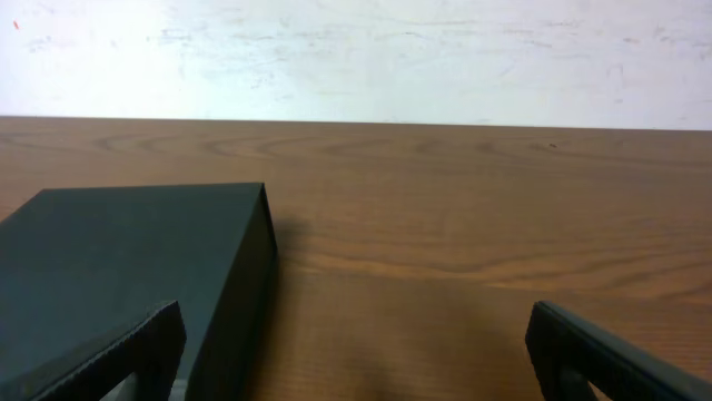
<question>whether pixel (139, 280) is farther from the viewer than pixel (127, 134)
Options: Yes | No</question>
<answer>No</answer>
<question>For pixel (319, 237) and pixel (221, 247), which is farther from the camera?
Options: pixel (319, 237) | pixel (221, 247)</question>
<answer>pixel (319, 237)</answer>
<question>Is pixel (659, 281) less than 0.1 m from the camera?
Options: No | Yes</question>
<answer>No</answer>
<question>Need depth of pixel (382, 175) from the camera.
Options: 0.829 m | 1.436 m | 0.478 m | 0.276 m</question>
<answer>0.478 m</answer>
